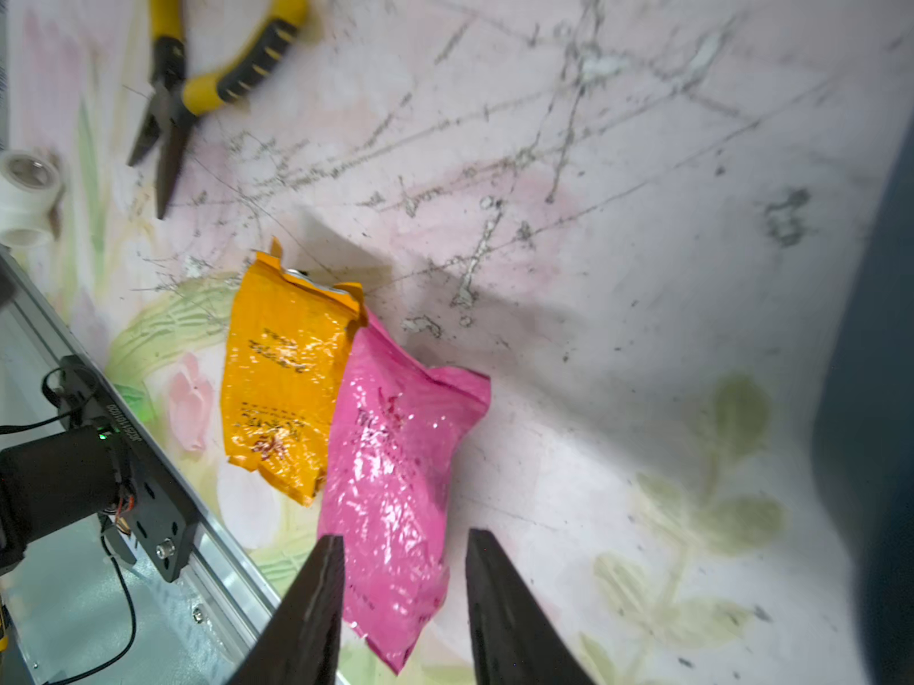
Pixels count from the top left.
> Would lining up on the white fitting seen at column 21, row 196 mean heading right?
No
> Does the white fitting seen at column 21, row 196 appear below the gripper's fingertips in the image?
No.
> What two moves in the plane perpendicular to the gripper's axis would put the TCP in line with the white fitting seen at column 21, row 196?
290 millimeters to the left, 46 millimeters up.
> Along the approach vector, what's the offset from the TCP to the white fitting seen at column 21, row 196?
About 239 millimeters.
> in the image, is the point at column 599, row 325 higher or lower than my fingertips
Higher.
